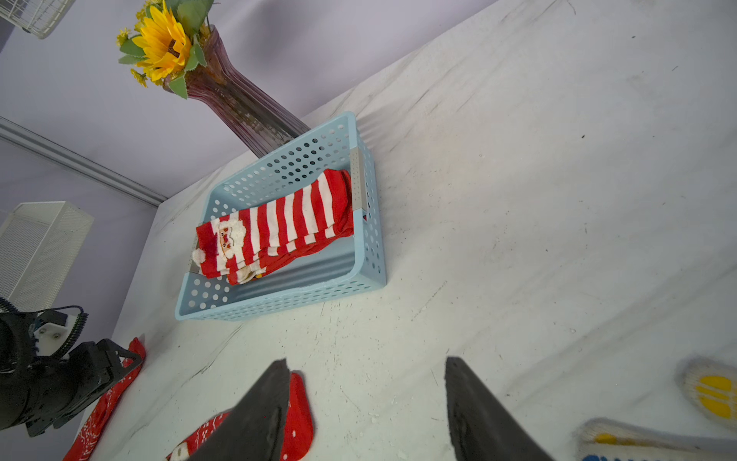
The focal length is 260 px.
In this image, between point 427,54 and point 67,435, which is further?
point 67,435

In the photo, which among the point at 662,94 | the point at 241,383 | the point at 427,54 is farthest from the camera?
the point at 427,54

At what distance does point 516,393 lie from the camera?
0.21 metres

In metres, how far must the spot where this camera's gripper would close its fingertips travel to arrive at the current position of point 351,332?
0.22

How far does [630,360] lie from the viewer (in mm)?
189

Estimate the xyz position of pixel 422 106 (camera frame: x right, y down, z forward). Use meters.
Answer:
(0.090, -0.168, 0.393)

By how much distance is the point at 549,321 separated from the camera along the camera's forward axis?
220 mm

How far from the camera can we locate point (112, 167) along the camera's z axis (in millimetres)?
690

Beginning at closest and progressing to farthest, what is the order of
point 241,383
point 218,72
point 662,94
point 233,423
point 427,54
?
1. point 233,423
2. point 662,94
3. point 218,72
4. point 241,383
5. point 427,54

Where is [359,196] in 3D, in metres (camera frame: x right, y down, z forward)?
(-0.004, -0.028, 0.270)

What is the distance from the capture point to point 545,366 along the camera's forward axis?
0.21m

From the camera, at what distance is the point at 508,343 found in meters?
0.23

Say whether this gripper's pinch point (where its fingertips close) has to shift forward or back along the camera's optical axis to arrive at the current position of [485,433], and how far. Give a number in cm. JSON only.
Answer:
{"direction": "back", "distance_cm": 2.9}

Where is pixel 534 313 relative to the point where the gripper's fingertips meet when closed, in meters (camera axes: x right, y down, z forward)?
(0.150, 0.022, 0.133)

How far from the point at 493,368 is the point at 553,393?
1.68 inches

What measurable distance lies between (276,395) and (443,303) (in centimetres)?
21.7

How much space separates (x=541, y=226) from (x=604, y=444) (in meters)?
0.16

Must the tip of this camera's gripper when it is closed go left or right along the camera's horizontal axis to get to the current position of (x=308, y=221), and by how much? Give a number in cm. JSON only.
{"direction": "left", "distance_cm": 7.6}

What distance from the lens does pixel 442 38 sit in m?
0.43

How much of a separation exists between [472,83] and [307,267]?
1.112ft

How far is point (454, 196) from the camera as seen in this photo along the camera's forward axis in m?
0.31

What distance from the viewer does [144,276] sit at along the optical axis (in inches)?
25.05

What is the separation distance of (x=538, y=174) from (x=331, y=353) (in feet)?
0.97

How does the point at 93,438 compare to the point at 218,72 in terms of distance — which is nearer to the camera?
the point at 218,72

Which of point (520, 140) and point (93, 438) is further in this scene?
point (93, 438)

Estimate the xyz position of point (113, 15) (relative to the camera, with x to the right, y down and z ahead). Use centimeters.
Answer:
(-40.6, -31.5, 41.7)

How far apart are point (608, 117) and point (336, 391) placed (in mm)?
391
